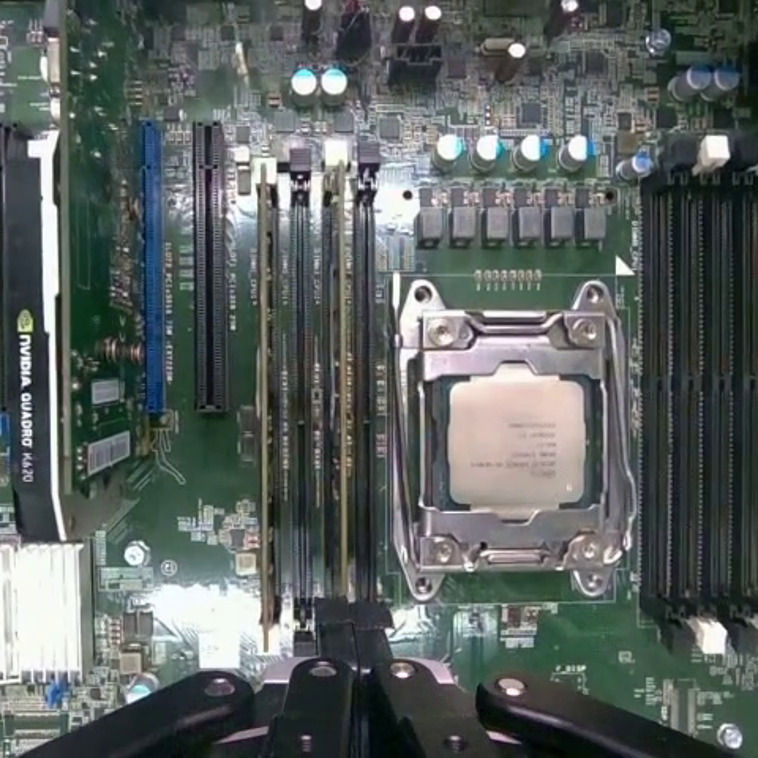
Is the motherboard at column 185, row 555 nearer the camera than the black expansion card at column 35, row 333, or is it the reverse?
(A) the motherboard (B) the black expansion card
B
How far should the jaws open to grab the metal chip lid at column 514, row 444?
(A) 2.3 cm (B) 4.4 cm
B
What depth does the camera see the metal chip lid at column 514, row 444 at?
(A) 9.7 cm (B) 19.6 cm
B
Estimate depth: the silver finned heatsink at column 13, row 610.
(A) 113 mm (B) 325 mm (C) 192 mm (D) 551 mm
C
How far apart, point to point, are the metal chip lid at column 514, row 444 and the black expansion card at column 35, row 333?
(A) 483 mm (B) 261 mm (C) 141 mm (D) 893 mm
C
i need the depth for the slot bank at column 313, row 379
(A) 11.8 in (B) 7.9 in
B
